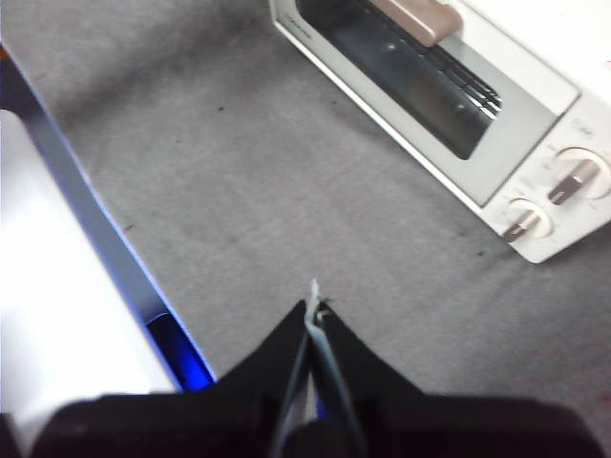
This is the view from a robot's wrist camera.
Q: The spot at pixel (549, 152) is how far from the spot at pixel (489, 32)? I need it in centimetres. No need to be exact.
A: 8 cm
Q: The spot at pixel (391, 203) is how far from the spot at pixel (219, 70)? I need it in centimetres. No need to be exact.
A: 24 cm
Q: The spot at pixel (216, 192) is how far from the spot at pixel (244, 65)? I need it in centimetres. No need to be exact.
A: 16 cm
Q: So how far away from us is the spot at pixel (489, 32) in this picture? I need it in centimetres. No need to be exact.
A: 25 cm
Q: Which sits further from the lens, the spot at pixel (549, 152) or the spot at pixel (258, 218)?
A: the spot at pixel (258, 218)
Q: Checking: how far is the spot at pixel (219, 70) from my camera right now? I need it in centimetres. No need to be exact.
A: 48 cm
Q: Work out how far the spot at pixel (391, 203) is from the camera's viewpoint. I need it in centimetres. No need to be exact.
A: 42 cm
